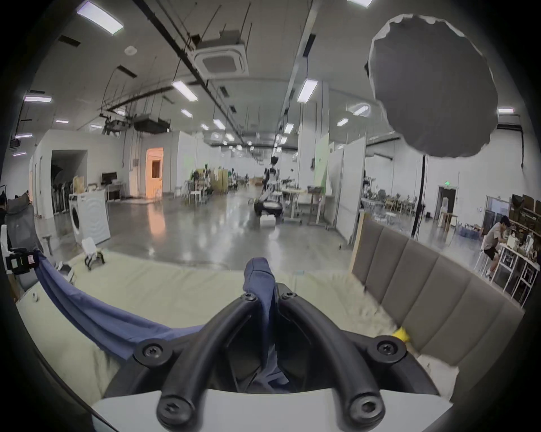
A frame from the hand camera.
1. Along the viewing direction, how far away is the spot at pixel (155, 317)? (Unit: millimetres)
439 millimetres
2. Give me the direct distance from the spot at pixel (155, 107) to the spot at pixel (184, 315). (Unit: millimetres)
7999 millimetres
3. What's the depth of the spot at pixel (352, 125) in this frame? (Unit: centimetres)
643.0 centimetres
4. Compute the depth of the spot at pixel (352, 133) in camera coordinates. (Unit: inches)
263.1 inches
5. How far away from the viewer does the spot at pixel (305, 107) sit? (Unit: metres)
5.123 metres
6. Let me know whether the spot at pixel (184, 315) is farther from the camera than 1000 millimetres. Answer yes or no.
no
